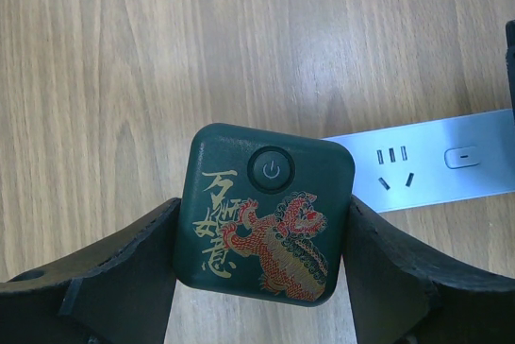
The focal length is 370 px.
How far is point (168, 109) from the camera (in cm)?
23.9
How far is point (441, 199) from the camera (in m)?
0.195
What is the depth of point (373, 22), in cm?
23.3
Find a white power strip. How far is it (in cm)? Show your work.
Location: (463, 158)
Opposite edges: (420, 123), (432, 203)
Apparent span = sqrt((432 - 420)^2 + (203 - 123)^2) = 81 px
True span ≈ 4.3 cm
Distance from the camera = focal length * true span / apparent span = 370 * 4.3 / 81 = 19.6 cm
